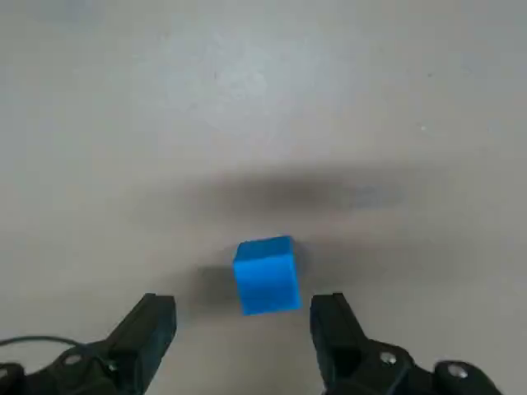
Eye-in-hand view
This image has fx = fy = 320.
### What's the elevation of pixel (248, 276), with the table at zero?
Its height is 0.036 m.

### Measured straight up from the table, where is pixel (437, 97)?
It's 0.000 m up.

